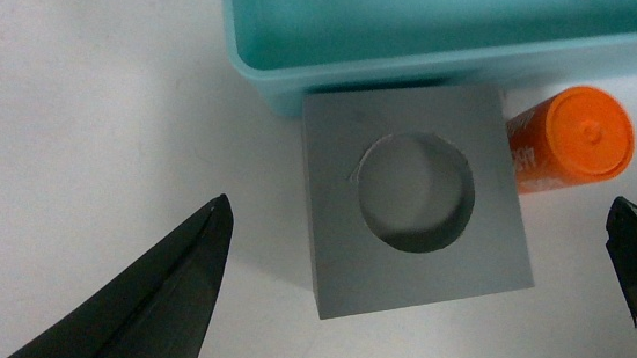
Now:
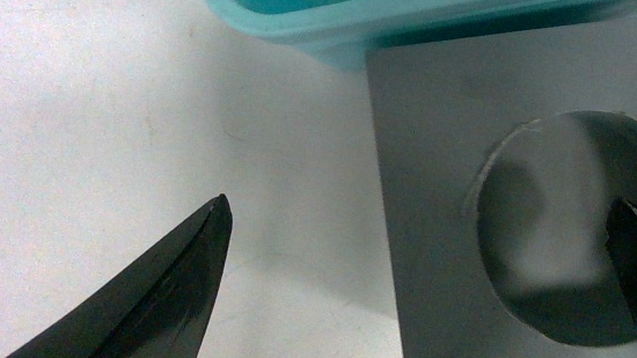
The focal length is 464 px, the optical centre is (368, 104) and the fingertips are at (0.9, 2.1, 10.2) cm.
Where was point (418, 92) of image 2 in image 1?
[330, 118]
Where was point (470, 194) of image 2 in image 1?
[355, 171]
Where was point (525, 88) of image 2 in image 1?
[385, 118]
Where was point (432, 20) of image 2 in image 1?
[339, 80]
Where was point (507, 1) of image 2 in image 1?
[382, 73]
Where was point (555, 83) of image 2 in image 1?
[401, 116]
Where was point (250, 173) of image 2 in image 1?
[213, 184]
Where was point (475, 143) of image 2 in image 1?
[358, 145]
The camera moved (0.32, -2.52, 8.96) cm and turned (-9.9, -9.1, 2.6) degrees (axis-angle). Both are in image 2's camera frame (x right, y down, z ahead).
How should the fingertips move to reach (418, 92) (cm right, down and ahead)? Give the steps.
Same point in image 1: (330, 118)
Lens distortion: small
Without the rotation = (330, 118) rotated by (9.9, 9.1, -2.6) degrees = (403, 37)
Shift in y = 37 - 92 = -55 px
Pixels from centre = 37 - 104 = -67 px
Depth = (focal length * move down - pixels from centre * move ahead) / shift = (464 * (-2.52) - (-67) * 8.96) / (-55) = (-1169.28 - (-600.32)) / (-55) = -568.96 / (-55) = 10.3 cm
Right of the camera = (x - centre x) * depth / focal length = (418 - 368) * 10.3 / 464 = 1.1 cm
Down from the camera = (y - centre y) * depth / focal length = (92 - 104) * 10.3 / 464 = -0.3 cm
From the fingertips = (right, down, depth) - fingertips = (1.1, -0.3, 10.3) - (0.9, 2.1, 10.2) = (0.2, -2.4, 0.1) cm
Would the fingertips close on that exact spot? no
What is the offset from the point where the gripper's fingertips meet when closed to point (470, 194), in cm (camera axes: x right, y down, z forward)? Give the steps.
Same point in image 1: (355, 171)
Lens distortion: small
Without the rotation = (355, 171) rotated by (9.9, 9.1, -2.6) degrees = (430, 89)
Shift in y = 89 - 194 = -105 px
Pixels from centre = 89 - 104 = -15 px
Depth = (focal length * move down - pixels from centre * move ahead) / shift = (464 * (-2.52) - (-15) * 8.96) / (-105) = (-1169.28 - (-134.4)) / (-105) = -1034.88 / (-105) = 9.9 cm
Right of the camera = (x - centre x) * depth / focal length = (470 - 368) * 9.9 / 464 = 2.2 cm
Down from the camera = (y - centre y) * depth / focal length = (194 - 104) * 9.9 / 464 = 1.9 cm
From the fingertips = (right, down, depth) - fingertips = (2.2, 1.9, 9.9) - (0.9, 2.1, 10.2) = (1.3, -0.2, -0.3) cm
Would the fingertips close on that exact spot? yes
